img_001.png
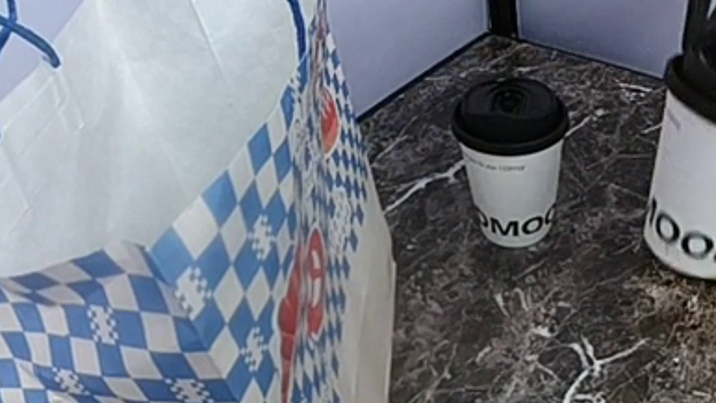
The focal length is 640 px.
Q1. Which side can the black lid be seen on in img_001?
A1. right

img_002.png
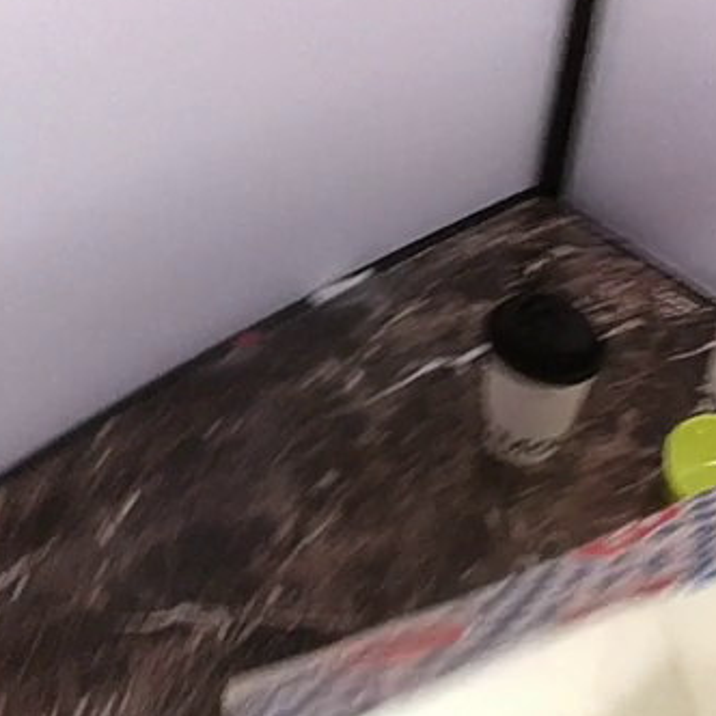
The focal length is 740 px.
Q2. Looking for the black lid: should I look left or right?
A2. right

